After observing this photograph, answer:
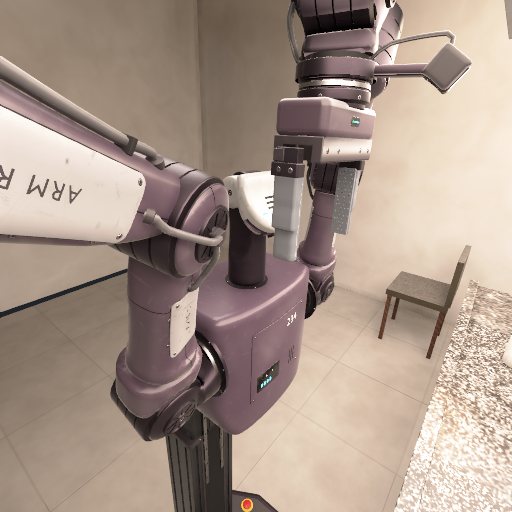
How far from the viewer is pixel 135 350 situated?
0.349 meters

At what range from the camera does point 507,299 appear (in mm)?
1523

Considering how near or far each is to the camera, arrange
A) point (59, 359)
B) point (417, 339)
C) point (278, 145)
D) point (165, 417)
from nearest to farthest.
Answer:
point (278, 145) → point (165, 417) → point (59, 359) → point (417, 339)

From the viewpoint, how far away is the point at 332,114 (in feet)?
0.775

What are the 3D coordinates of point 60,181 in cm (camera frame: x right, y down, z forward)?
(-8.2, -3.1, 13.1)

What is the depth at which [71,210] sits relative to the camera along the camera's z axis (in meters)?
0.142

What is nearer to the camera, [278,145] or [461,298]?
[278,145]

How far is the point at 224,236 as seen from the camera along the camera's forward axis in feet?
0.873

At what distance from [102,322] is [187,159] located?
2.328 metres

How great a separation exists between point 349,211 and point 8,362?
2.869 m

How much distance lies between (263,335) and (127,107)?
3537mm

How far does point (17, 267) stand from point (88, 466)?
209.7 centimetres

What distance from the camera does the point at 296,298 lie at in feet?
1.950

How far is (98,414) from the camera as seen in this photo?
1.915m

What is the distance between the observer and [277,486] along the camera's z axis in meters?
1.563

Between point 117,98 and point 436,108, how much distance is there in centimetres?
299.2

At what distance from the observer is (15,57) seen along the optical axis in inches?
98.24

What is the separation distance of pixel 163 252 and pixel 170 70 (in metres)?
4.064

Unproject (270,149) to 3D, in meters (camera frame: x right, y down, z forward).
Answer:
(0.167, -1.225, 3.569)

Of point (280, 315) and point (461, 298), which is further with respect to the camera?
point (461, 298)

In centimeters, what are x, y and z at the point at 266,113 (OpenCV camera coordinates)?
(11.7, -159.1, 346.5)

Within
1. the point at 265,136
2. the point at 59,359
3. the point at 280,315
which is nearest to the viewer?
the point at 280,315

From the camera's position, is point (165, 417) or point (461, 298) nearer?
point (165, 417)
